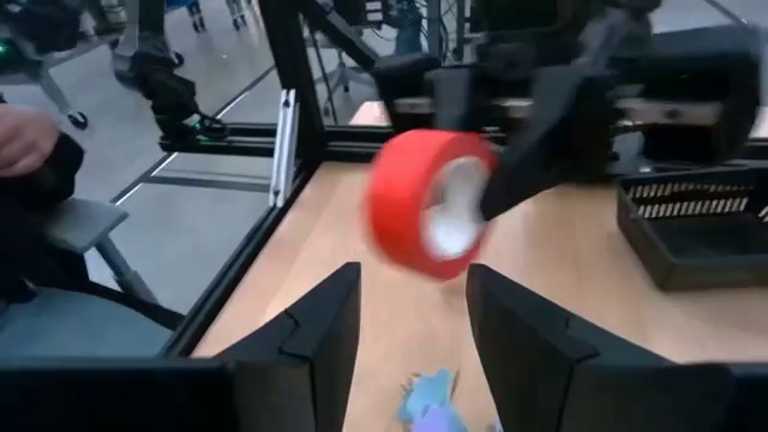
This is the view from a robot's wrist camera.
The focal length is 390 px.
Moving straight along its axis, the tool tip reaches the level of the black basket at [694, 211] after 275 mm.
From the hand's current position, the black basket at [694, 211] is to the right.
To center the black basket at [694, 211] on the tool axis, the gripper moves 307 mm right and 79 mm down.
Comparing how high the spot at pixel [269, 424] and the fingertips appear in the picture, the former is lower.
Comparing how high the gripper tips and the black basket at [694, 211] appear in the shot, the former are lower.
